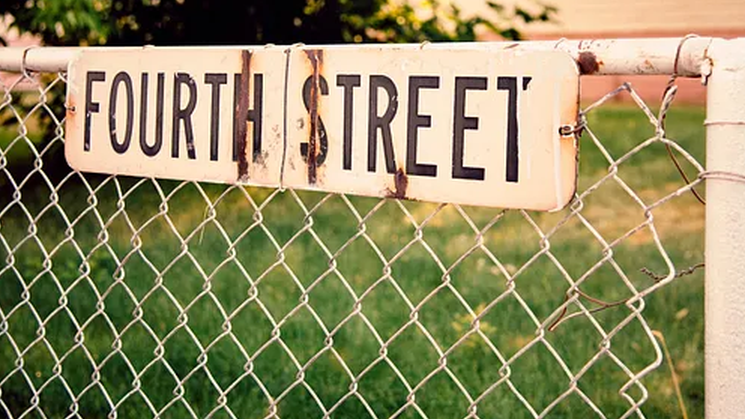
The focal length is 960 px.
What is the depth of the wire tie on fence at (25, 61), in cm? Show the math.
Endpoints: (29, 46), (28, 74)
True size ≈ 5.9 cm
Size in pixels = √((29 − 28)² + (74 − 46)²) = 28 px
Depth = focal length × true size / size in pixels = 960 × 5.9 / 28 = 202.3 cm
